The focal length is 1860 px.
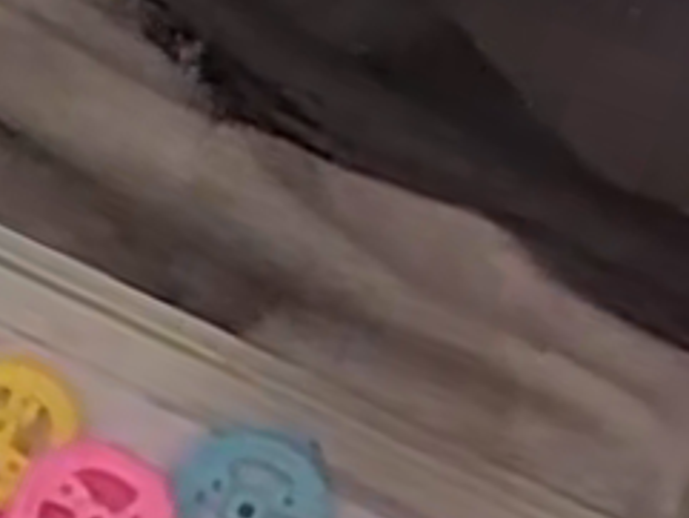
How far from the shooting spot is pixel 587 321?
0.45 meters

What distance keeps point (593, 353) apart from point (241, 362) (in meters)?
0.09

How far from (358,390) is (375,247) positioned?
36 mm

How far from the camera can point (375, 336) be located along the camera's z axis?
17.24 inches

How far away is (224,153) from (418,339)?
0.06 meters

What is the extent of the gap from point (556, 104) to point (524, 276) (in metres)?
0.04

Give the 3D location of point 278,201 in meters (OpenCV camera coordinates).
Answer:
(-0.016, -0.014, 0.444)

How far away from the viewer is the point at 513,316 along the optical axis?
44.9cm

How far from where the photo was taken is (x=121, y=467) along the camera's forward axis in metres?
0.34

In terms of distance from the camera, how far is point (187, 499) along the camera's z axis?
0.34 m

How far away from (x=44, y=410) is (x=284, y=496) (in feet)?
0.15

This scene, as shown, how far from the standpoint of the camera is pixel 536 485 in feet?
1.40

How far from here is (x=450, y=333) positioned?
0.44 m

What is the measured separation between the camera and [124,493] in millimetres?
333

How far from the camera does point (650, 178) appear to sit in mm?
452

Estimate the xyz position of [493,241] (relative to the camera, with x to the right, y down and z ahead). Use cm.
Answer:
(3.6, -0.4, 45.5)

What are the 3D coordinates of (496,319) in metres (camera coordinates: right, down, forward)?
(0.036, 0.014, 0.447)

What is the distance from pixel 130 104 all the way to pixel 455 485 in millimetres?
118
